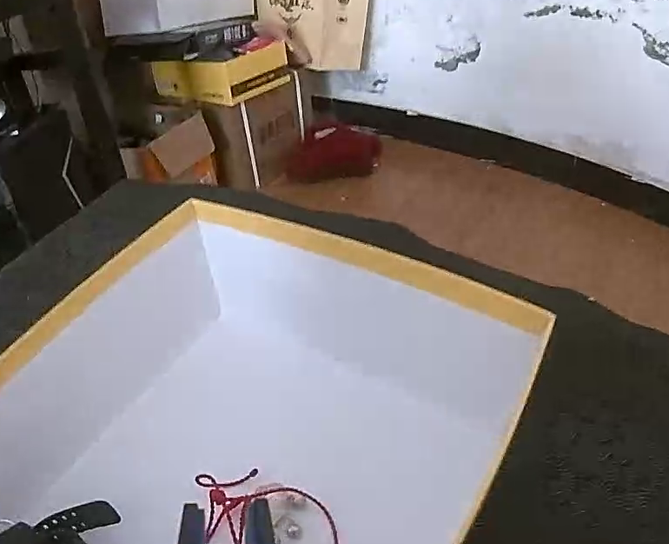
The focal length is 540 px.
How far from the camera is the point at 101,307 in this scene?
30.1 centimetres

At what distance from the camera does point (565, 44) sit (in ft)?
4.139

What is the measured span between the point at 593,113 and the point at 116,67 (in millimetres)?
1278

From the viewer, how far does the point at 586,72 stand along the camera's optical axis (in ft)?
4.169

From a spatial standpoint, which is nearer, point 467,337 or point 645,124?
point 467,337

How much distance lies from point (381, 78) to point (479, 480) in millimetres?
1506

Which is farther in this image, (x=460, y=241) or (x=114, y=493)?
(x=460, y=241)

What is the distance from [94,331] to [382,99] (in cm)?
150.7

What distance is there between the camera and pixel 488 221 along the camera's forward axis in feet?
4.409

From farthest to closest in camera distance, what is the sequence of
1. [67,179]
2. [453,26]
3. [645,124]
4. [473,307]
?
1. [453,26]
2. [645,124]
3. [67,179]
4. [473,307]

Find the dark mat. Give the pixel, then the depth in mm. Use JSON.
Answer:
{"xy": [659, 481], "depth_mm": 293}

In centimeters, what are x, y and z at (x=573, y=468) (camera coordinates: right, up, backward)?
(16.1, -11.6, -30.5)

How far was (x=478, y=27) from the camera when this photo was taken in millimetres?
1360

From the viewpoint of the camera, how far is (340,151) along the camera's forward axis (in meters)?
1.490

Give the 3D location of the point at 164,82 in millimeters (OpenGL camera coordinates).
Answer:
(-425, 526, -1323)

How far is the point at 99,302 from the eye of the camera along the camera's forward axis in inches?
11.76

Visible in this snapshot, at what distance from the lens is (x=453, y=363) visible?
0.305m

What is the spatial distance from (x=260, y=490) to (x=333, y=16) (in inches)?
55.08
